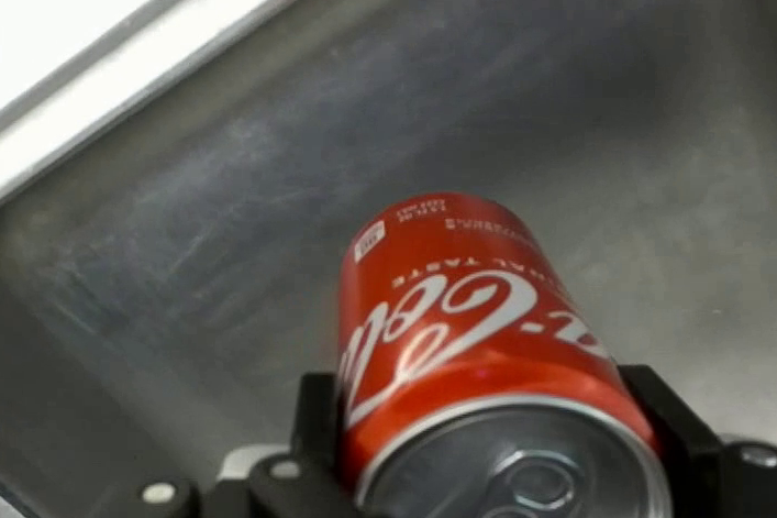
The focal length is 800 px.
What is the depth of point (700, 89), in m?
0.37
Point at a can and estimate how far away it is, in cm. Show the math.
Position in the image: (459, 313)
Edges: (340, 399), (626, 388)
Apparent size = sqrt((626 - 340)^2 + (399 - 388)^2) = 286 px
Real size ≈ 5.1 cm
Depth = focal length * real size / apparent size = 800 * 5.1 / 286 = 14.3 cm
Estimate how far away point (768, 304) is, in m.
0.42
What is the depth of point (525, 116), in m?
0.37
